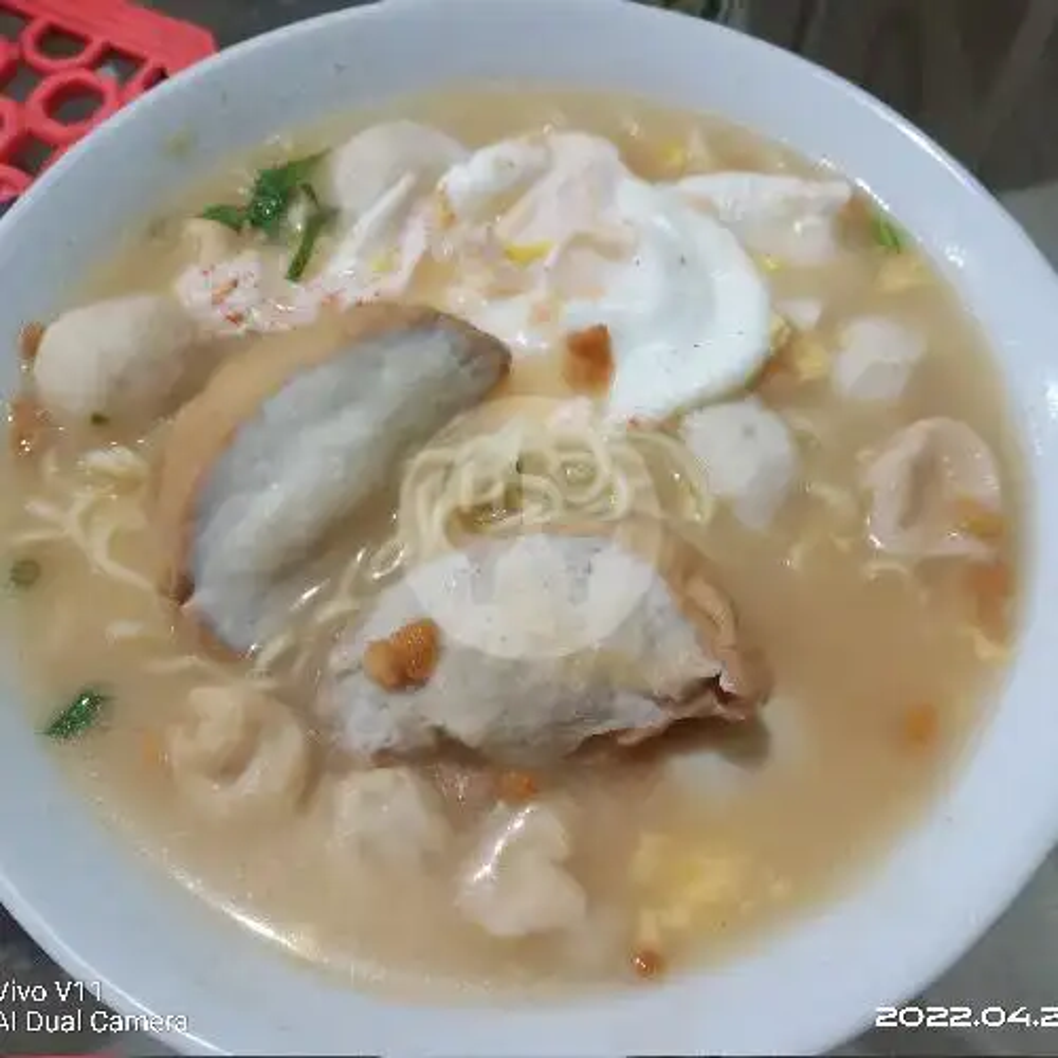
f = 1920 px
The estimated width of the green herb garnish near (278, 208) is 2.0 centimeters.
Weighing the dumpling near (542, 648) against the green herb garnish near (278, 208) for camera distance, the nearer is the dumpling.
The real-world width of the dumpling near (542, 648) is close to 3.4 centimeters.
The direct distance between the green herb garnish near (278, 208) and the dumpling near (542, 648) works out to 10.2 centimeters.
